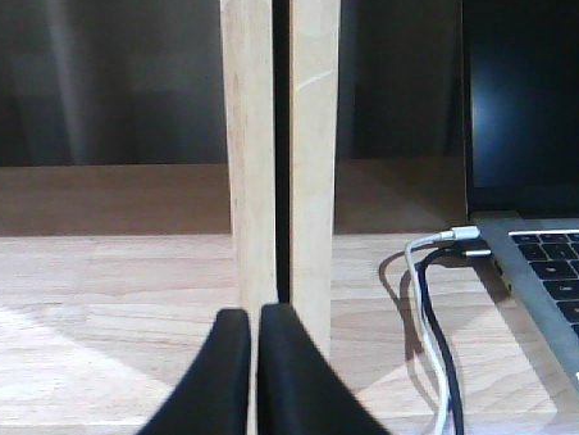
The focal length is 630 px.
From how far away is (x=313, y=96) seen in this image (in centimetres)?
23.8

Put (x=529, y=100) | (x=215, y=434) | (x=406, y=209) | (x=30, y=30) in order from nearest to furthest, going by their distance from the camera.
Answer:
(x=215, y=434)
(x=529, y=100)
(x=406, y=209)
(x=30, y=30)

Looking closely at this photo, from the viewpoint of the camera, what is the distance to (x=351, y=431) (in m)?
0.078

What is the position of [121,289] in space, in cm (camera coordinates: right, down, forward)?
(-10.9, 4.7, 40.8)

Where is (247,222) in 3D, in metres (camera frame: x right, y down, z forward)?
(-0.017, 0.002, 0.257)

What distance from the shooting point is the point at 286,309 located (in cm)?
11.5

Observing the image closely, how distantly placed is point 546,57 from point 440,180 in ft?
0.431

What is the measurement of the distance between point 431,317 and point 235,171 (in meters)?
0.168

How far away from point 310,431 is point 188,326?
0.306 m

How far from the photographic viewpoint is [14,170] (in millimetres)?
584

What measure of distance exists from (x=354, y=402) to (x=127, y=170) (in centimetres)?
52.5

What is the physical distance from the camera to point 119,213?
0.502 meters

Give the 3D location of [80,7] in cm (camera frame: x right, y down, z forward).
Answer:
(-19.9, -20.0, 59.1)

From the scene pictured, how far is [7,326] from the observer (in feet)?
1.232

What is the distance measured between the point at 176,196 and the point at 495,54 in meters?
0.269

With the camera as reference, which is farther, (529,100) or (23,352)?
(529,100)

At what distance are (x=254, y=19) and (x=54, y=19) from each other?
44.9 cm

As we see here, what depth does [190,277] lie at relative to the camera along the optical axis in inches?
16.50

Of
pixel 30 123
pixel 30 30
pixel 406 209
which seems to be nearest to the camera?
pixel 406 209

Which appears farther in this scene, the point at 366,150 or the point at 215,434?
the point at 366,150

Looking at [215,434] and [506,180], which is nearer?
[215,434]

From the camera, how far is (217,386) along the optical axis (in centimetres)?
8.8

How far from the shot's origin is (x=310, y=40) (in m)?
0.226
